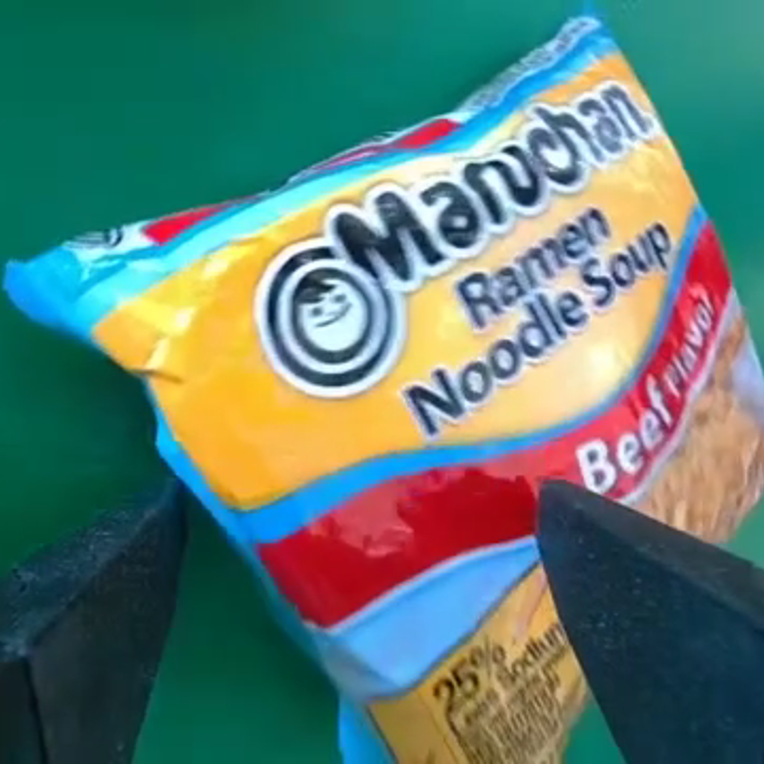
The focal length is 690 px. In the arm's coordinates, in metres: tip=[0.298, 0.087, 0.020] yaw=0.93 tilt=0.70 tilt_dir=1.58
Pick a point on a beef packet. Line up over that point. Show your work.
Beef packet: at (465, 319)
Spot straight below the gripper: (364, 509)
Error right in the picture ≈ 0.011 m
Error up in the picture ≈ 0.030 m
Picture right, in the arm's axes = (cos(yaw), sin(yaw)) = (cos(0.93), sin(0.93)) = (0.598, 0.802)
Picture up, in the arm's axes = (-sin(yaw), cos(yaw)) = (-0.802, 0.598)
Move = error right × picture right + error up × picture up = 0.011 × (0.598, 0.802) + 0.030 × (-0.802, 0.598) = (-0.017, 0.027) m
Target = tip + move = (0.298, 0.087) + (-0.017, 0.027) = (0.281, 0.114) m
Distance to move = √((-0.017)² + 0.027²) = 0.032 m
Lined up before moving (within 0.02 m)? 0.032 ≥ 0.02, so no
